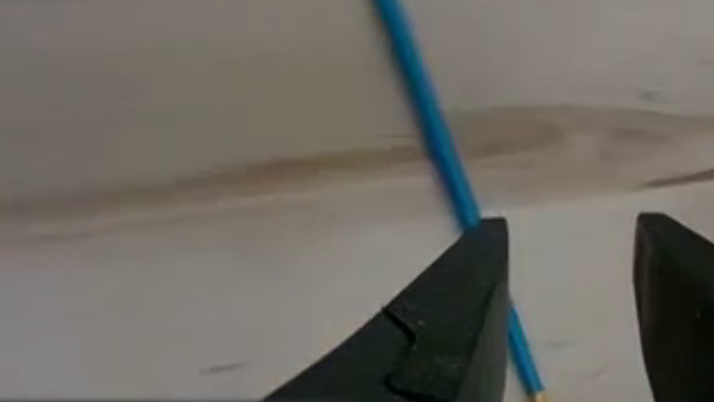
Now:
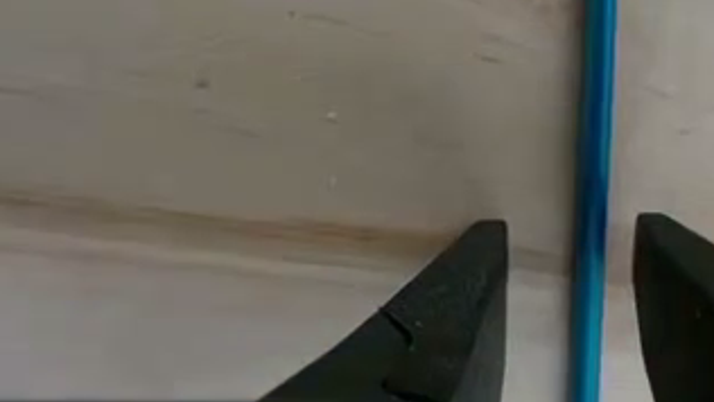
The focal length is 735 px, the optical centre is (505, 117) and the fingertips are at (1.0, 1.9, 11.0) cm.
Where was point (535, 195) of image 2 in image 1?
[385, 101]
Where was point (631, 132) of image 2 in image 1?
[429, 36]
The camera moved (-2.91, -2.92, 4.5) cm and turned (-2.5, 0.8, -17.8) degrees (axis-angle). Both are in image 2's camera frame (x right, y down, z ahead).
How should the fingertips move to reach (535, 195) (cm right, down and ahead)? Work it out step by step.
In image 1: (385, 101)
Lens distortion: small
Without the rotation = (385, 101) rotated by (2.5, -0.8, 17.8) degrees = (390, 32)
Parallax in y = 32 − 195 = -163 px
Pixels from centre = 32 − 117 = -85 px
Depth = (focal length × move down − pixels from centre × move ahead) / parallax = (735 × (-2.92) − (-85) × 4.5) / (-163) = (-2146.2 − (-382.5)) / (-163) = -1763.7 / (-163) = 10.8 cm
Right of the camera = (x − centre x) × depth / focal length = (535 − 505) × 10.8 / 735 = 0.4 cm
Down from the camera = (y − centre y) × depth / focal length = (195 − 117) × 10.8 / 735 = 1.1 cm
From the fingertips = (right, down, depth) − fingertips = (0.4, 1.1, 10.8) − (1.0, 1.9, 11.0) = (-0.6, -0.8, -0.2) cm
Between the fingers? yes
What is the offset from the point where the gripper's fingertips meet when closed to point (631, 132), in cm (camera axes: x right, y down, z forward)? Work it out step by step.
In image 1: (429, 36)
Lens distortion: small
Without the rotation = (429, 36) rotated by (2.5, -0.8, 17.8) degrees = (452, -17)
Parallax in x = 452 − 631 = -179 px
Pixels from centre = 452 − 505 = -53 px
Depth = (focal length × move right − pixels from centre × move ahead) / parallax = (735 × (-2.91) − (-53) × 4.5) / (-179) = (-2138.85 − (-238.5)) / (-179) = -1900.35 / (-179) = 10.6 cm
Right of the camera = (x − centre x) × depth / focal length = (631 − 505) × 10.6 / 735 = 1.8 cm
Down from the camera = (y − centre y) × depth / focal length = (132 − 117) × 10.6 / 735 = 0.2 cm
From the fingertips = (right, down, depth) − fingertips = (1.8, 0.2, 10.6) − (1.0, 1.9, 11.0) = (0.8, -1.7, -0.4) cm
Between the fingers? maybe
